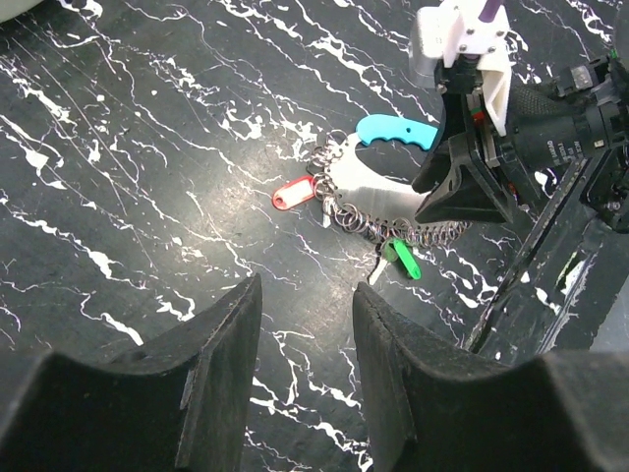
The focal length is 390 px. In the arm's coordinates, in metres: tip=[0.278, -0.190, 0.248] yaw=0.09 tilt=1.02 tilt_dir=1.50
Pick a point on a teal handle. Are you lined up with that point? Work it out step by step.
Teal handle: at (374, 127)
Going straight down, the gripper lands at: (249, 288)
Offset right in the image ≈ 0.129 m
Offset up in the image ≈ 0.170 m
Image right, in the arm's axes = (cos(yaw), sin(yaw)) = (cos(0.09), sin(0.09)) = (0.996, 0.090)
Image up, in the arm's axes = (-sin(yaw), cos(yaw)) = (-0.090, 0.996)
Move = offset right × image right + offset up × image up = 0.129 × (0.996, 0.090) + 0.170 × (-0.090, 0.996) = (0.113, 0.181) m
New position = tip + move = (0.278, -0.190) + (0.113, 0.181) = (0.391, -0.009) m
Distance to move = √(0.113² + 0.181²) = 0.213 m
Lined up (within 0.02 m)? 0.213 ≥ 0.02, so no
